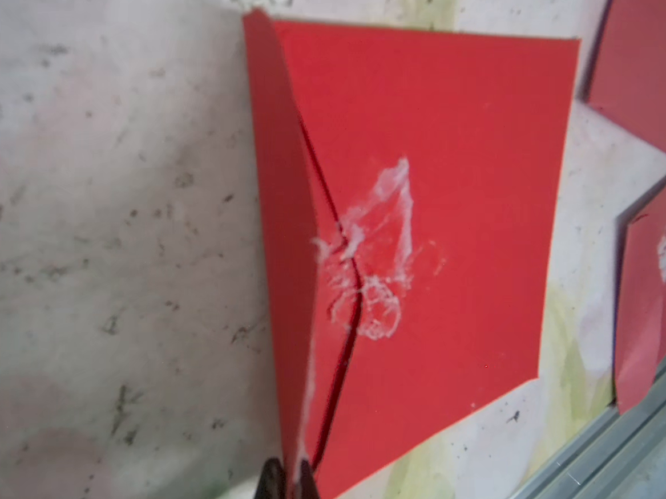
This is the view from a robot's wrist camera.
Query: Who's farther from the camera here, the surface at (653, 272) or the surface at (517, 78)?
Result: surface at (653, 272)
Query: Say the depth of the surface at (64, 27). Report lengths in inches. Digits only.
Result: 2.3
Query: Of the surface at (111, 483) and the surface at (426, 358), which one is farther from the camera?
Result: surface at (426, 358)
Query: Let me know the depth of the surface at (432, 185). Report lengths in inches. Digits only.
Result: 4.2
